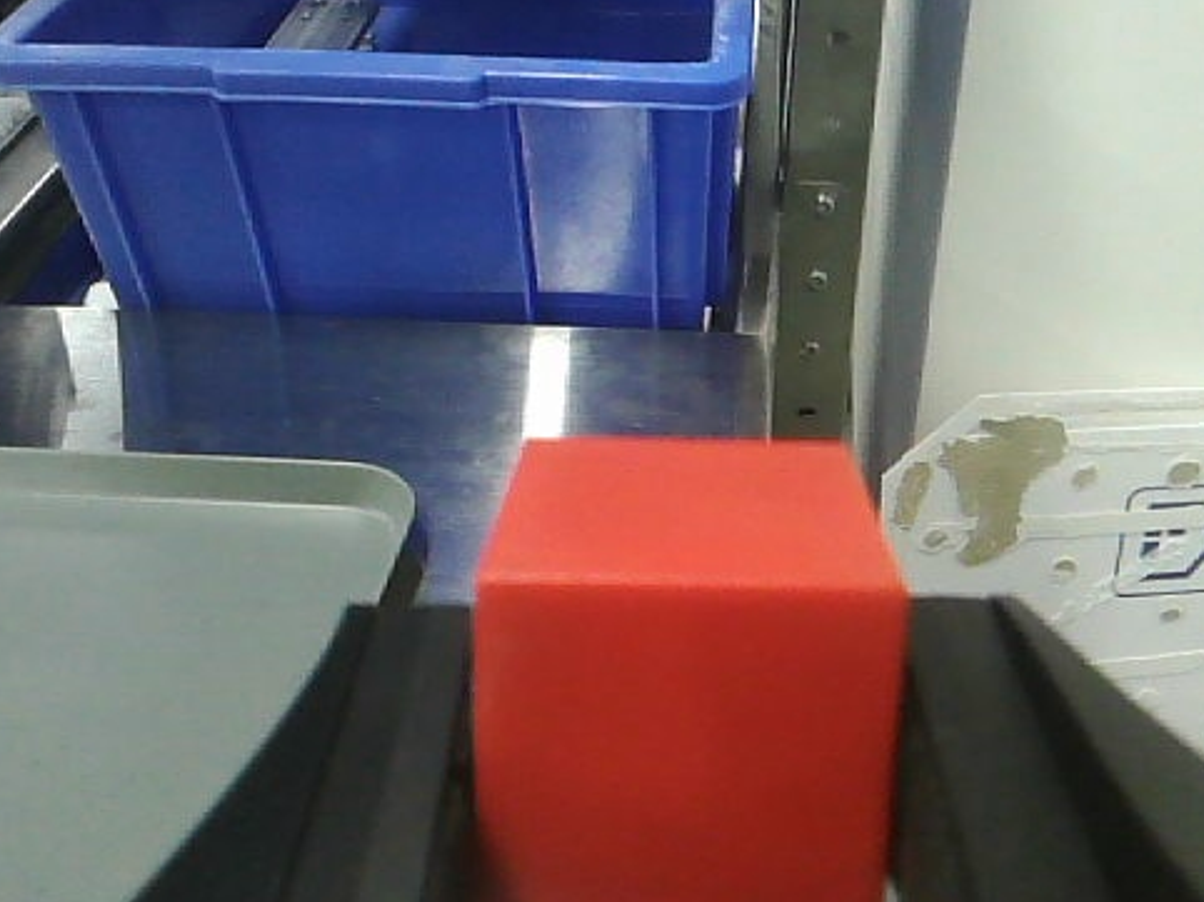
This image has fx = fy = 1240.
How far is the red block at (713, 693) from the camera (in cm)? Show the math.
Real span ~ 3.4 cm
Opposite edges: (474, 686), (901, 699)
Span in the image = sqrt((901 - 474)**2 + (699 - 686)**2) = 427 px
Distance = focal length * real span / span in the image = 1240 * 3.4 / 427 = 9.9 cm
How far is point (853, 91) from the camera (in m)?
0.687
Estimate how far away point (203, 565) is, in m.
0.456
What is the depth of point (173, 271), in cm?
62.3
